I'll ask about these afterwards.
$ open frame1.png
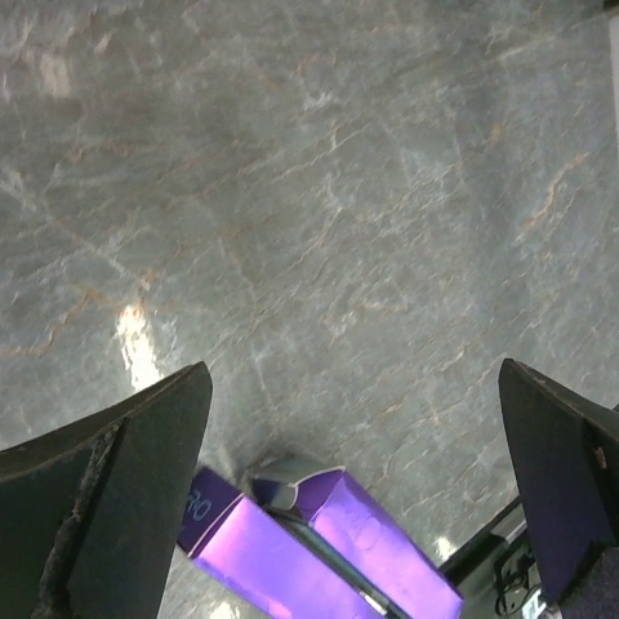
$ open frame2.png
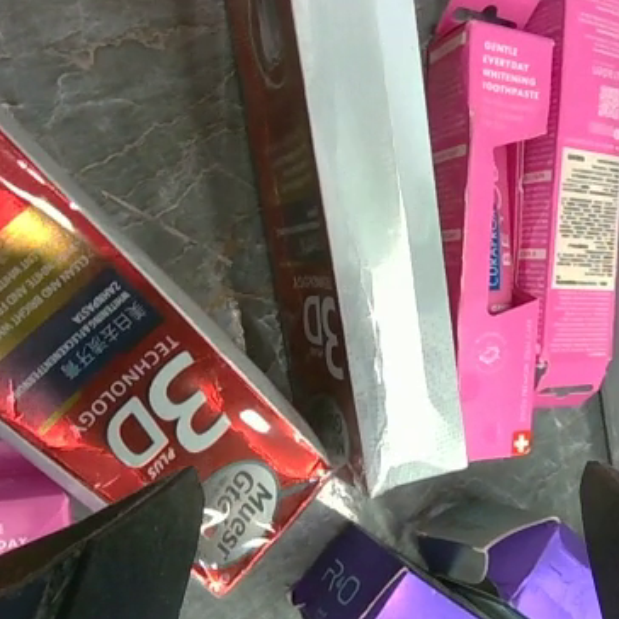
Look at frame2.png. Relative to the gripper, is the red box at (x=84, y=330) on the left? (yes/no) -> Yes
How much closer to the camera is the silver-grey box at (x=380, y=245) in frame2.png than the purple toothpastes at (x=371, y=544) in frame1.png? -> 5.2 inches
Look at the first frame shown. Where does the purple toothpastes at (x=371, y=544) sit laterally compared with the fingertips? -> Right: 0.4 inches
